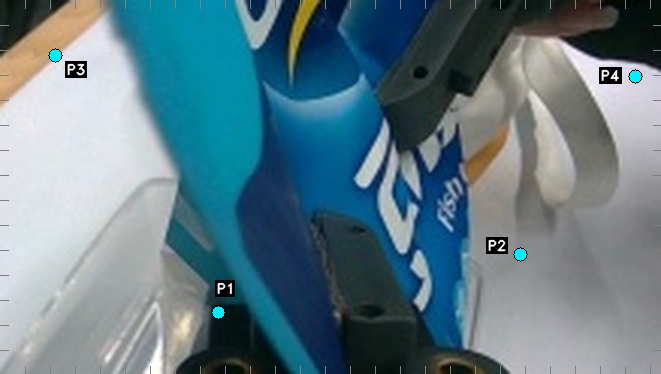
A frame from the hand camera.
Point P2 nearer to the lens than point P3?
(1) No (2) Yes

2

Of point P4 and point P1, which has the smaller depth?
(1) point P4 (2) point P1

2

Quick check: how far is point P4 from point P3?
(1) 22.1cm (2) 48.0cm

2

